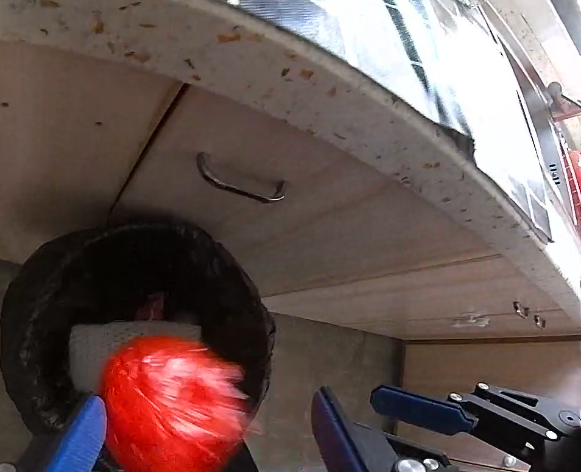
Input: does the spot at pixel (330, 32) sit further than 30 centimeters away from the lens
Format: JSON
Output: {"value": false}
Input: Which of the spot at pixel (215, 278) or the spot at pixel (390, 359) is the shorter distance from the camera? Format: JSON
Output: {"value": "spot at pixel (215, 278)"}
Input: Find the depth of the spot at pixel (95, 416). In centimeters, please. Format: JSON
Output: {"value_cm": 9.1}
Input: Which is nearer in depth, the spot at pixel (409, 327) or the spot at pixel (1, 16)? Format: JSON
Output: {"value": "spot at pixel (1, 16)"}
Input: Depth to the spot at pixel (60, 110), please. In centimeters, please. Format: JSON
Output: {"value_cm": 18.7}
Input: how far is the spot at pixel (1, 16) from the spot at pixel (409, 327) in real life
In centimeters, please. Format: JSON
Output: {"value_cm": 98.8}
